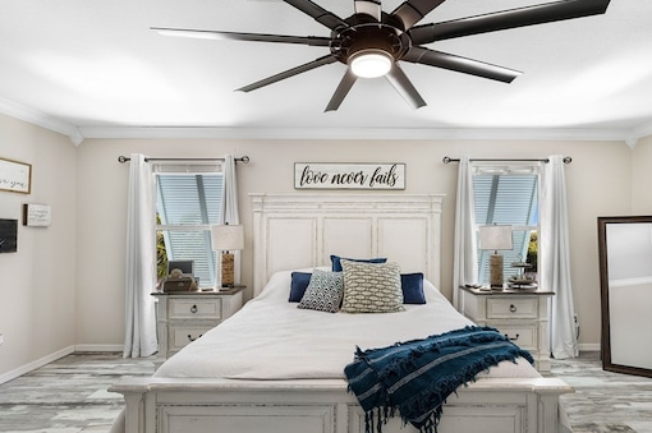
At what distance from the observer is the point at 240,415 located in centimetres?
203

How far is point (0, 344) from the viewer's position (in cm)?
379

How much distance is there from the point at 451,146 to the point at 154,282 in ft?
11.4

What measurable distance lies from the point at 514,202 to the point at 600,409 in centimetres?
225

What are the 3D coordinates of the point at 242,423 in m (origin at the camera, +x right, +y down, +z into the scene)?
(-0.39, 0.98, 2.02)

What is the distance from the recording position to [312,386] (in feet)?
6.54

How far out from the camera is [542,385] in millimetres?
1931

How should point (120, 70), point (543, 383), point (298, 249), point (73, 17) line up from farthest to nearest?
point (298, 249) > point (120, 70) > point (73, 17) > point (543, 383)

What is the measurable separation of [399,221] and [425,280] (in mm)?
660

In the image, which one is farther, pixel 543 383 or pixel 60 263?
pixel 60 263

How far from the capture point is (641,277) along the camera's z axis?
3.89 meters

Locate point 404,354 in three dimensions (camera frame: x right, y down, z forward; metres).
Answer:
(0.38, 0.67, 2.06)

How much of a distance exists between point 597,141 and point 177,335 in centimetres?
471

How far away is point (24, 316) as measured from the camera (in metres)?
4.12

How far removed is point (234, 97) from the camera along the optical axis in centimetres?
364

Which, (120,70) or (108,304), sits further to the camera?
(108,304)

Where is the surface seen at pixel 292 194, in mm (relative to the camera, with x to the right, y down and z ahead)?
(-343, -219, 4529)

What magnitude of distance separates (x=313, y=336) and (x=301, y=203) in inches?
84.1

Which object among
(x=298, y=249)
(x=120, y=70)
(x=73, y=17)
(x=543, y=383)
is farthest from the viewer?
(x=298, y=249)

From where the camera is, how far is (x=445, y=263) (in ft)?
14.9

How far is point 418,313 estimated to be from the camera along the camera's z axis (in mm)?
3228

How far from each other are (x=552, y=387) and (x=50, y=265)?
180 inches
